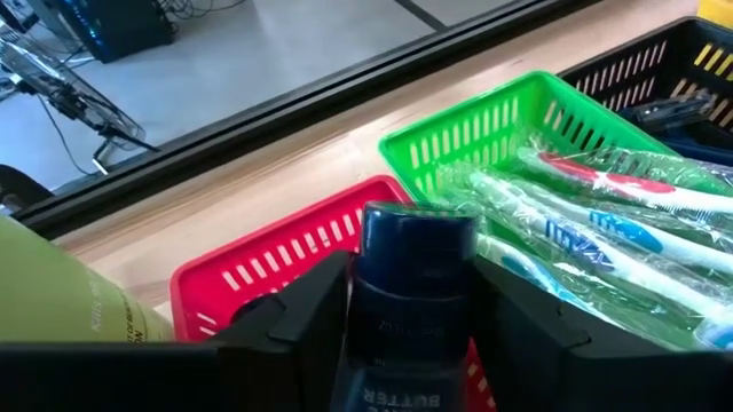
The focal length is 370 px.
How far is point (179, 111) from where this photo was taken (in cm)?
185.7

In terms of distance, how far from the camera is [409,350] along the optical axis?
88 mm

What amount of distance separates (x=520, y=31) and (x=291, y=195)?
10.34 inches

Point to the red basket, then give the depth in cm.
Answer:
(275, 269), 18.4 cm

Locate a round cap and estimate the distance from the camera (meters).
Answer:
(415,285), 0.085 meters

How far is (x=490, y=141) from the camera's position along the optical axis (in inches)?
8.84

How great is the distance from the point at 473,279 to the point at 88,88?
1.642 m

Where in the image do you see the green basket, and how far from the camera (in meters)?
(481, 144), 0.223 meters

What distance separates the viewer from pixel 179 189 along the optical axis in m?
0.281

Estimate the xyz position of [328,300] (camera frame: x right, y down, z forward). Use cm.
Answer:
(-0.9, 1.9, 7.8)

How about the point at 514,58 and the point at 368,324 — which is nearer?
the point at 368,324

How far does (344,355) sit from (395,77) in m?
0.273

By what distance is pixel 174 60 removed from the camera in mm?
2200

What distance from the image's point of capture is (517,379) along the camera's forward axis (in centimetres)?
7.2

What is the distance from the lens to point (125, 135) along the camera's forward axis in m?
1.386

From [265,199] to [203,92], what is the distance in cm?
195.2

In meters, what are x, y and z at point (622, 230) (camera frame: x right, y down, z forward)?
(0.105, 0.009, 0.152)

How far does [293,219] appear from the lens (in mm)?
177

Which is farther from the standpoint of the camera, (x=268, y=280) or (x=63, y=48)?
(x=63, y=48)

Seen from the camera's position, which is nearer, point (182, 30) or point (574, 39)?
point (574, 39)
